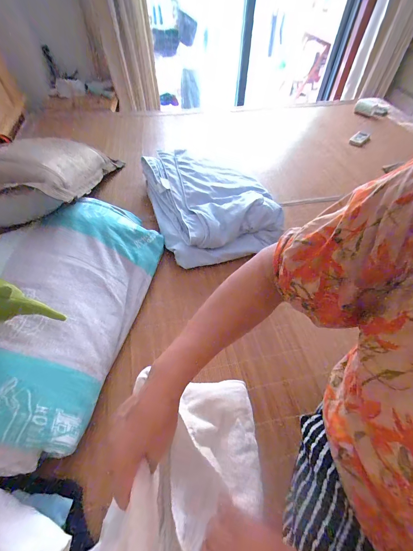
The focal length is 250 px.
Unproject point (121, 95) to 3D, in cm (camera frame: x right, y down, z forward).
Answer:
(-51.0, -108.3, 151.9)

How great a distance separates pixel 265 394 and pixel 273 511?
177mm

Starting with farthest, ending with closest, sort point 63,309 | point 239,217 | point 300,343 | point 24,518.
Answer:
point 239,217 > point 300,343 > point 63,309 > point 24,518

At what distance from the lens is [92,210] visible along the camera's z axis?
0.647m

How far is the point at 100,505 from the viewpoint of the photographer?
1.268 feet

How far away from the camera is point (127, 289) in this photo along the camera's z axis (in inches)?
23.70

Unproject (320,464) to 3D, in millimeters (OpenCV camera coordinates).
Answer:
(156, 259, 345)

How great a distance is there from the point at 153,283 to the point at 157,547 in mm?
480

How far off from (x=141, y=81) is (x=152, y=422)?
176.5cm

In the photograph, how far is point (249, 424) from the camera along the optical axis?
42.0cm

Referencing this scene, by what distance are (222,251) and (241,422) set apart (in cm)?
43.4

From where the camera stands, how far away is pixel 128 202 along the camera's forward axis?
109.2cm

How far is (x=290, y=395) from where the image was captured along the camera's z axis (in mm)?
517

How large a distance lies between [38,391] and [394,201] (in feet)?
1.659

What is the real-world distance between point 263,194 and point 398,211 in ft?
1.906

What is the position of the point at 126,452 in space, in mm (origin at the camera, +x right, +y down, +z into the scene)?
(-141, 312, 445)

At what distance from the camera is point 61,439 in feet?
1.227

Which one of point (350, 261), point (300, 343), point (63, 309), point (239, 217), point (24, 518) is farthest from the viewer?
point (239, 217)

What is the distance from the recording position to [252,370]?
544mm

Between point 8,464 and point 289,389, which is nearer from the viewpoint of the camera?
point 8,464

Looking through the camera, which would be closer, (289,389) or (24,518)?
(24,518)

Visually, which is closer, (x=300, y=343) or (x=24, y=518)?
(x=24, y=518)

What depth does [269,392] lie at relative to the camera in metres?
0.520
